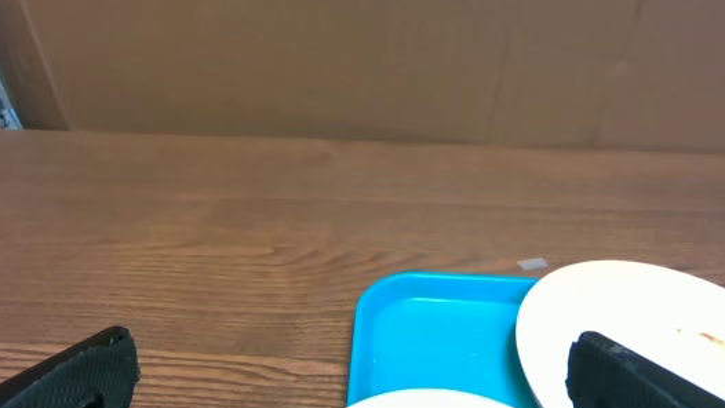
Input: What's the camera depth reading for the tray at 434,337?
[1] 20.4 centimetres
[2] 31.7 centimetres
Output: [2]
Input: What depth does the camera see point 156,374 at?
[1] 13.3 centimetres
[2] 28.4 centimetres
Output: [2]
Input: Give the 3D distance separating point 443,185 and the tray at 434,337.
[1] 6.3 centimetres
[2] 9.7 centimetres
[3] 23.0 centimetres
[4] 15.0 centimetres
Output: [3]
Input: At what distance from the camera does point 123,283 appear?
[1] 327.9 centimetres
[2] 156.5 centimetres
[3] 74.7 centimetres
[4] 35.7 centimetres
Output: [4]
Input: How far off is point 443,185 from whoever took this picture?
[1] 29.1 centimetres
[2] 16.6 centimetres
[3] 51.3 centimetres
[4] 9.4 centimetres
Output: [3]
Input: Depth to point 594,248, please.
[1] 41.7 centimetres
[2] 65.3 centimetres
[3] 26.6 centimetres
Output: [1]
Input: Can you tell me whether point 492,237 or point 444,374 is closer to the camera?
[1] point 492,237
[2] point 444,374
Output: [2]
